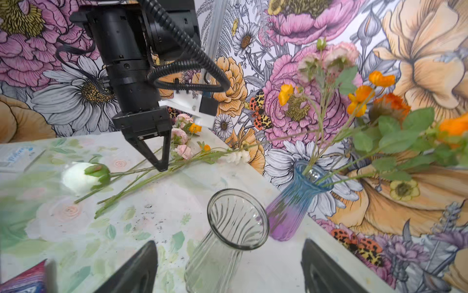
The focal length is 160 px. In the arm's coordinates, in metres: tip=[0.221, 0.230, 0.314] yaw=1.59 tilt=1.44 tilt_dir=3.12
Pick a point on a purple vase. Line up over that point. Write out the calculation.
Purple vase: at (286, 210)
Where the gripper would land: below the picture
Gap right in the picture: about 0.241 m
Gap up in the picture: about 0.239 m
Picture right, in the arm's axes = (cos(yaw), sin(yaw)) = (cos(1.59), sin(1.59)) = (-0.019, 1.000)
Picture up, in the arm's axes = (-sin(yaw), cos(yaw)) = (-1.000, -0.019)
Move = gap right * picture right + gap up * picture up = 0.241 * (-0.019, 1.000) + 0.239 * (-1.000, -0.019) = (-0.244, 0.236) m
Target = tip + move = (0.221, 0.230) + (-0.244, 0.236) = (-0.023, 0.466) m
Length of the move = sqrt((-0.244)^2 + 0.236^2) = 0.339 m
Lined up before the move (within 0.02 m)? 0.339 >= 0.02, so no
